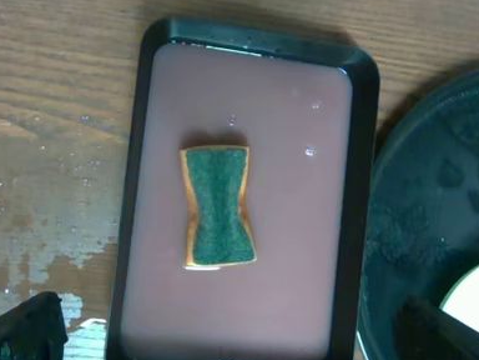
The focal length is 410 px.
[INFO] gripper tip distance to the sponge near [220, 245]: 220 mm
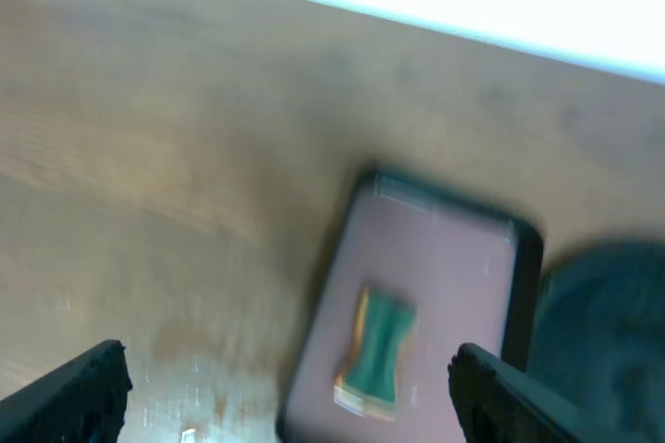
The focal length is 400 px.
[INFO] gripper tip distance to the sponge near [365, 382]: 286 mm
